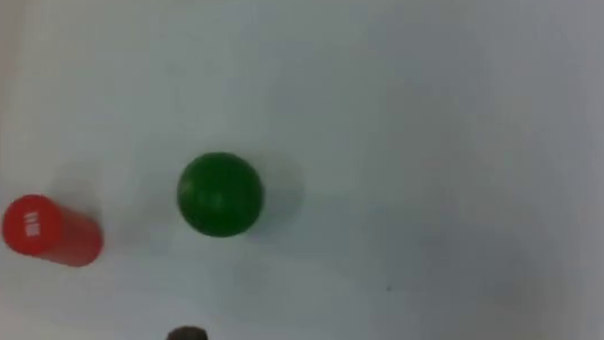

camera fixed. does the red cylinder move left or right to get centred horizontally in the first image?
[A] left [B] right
B
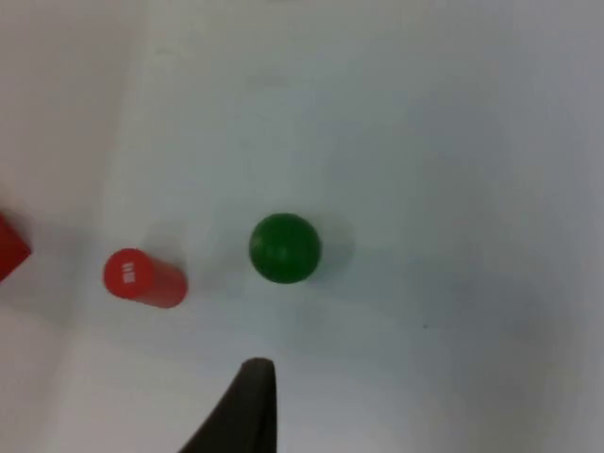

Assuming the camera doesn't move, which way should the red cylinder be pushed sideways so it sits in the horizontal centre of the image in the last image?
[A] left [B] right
B
